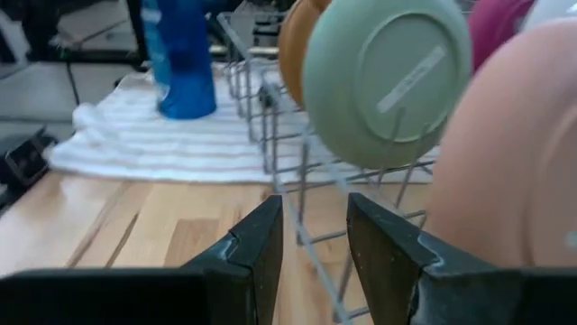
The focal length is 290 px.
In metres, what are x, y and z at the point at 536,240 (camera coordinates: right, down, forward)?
(0.132, 0.043, 0.153)

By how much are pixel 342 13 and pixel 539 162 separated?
19.0 cm

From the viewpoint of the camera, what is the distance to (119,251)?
0.278 metres

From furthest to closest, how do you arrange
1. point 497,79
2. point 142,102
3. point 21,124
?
point 21,124 → point 142,102 → point 497,79

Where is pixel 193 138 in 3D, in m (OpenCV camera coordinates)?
(-0.145, -0.032, 0.442)

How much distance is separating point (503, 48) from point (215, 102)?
17.46 inches

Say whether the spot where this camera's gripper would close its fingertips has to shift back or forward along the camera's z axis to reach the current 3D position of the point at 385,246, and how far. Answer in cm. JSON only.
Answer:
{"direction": "back", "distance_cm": 3.7}

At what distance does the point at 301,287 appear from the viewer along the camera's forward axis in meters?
0.261

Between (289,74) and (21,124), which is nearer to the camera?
(289,74)

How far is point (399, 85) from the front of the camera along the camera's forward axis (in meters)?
0.279

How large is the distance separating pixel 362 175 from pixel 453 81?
134 mm

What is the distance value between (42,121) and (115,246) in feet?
7.058

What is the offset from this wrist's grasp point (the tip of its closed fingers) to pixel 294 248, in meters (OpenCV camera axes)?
(-0.005, 0.071, 0.185)

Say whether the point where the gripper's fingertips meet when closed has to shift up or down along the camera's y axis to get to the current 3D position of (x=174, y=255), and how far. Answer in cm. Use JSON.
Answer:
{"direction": "down", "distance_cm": 7.4}

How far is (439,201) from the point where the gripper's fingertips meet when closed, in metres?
0.087

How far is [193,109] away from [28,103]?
92.79 inches

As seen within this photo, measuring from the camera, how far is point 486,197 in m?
0.149

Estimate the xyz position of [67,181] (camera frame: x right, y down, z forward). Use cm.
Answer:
(-27.0, 2.7, 34.9)

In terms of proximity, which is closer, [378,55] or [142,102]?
[378,55]

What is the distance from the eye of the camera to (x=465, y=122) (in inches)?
6.06

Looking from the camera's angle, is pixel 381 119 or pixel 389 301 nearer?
pixel 389 301

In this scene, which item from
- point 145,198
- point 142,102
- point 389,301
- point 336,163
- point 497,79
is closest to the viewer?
point 389,301

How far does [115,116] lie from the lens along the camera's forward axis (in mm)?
477

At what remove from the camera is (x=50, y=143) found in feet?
1.280

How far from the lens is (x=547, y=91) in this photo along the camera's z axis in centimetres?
14.5

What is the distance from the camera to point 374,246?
0.079 m

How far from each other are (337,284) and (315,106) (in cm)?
16.7
